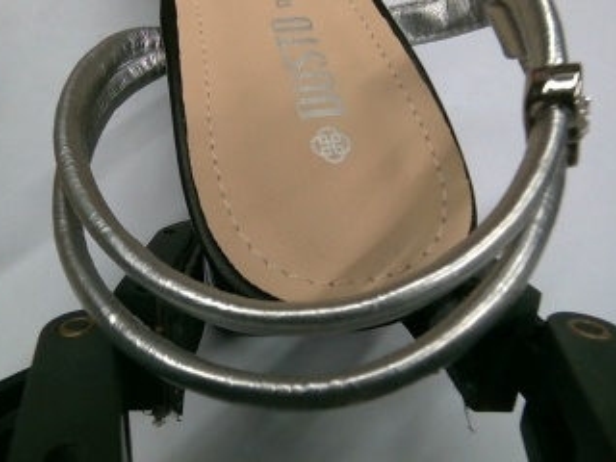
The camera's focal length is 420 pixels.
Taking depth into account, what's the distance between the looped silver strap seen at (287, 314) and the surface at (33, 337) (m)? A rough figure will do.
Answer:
0.09 m
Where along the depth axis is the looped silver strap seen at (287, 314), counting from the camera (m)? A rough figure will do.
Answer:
0.05 m
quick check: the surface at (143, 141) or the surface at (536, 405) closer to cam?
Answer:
the surface at (536, 405)
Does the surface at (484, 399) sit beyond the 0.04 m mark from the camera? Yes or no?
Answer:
yes
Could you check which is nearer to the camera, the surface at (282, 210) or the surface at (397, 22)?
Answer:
the surface at (282, 210)
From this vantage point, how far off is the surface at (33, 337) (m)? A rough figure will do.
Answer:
0.11 m
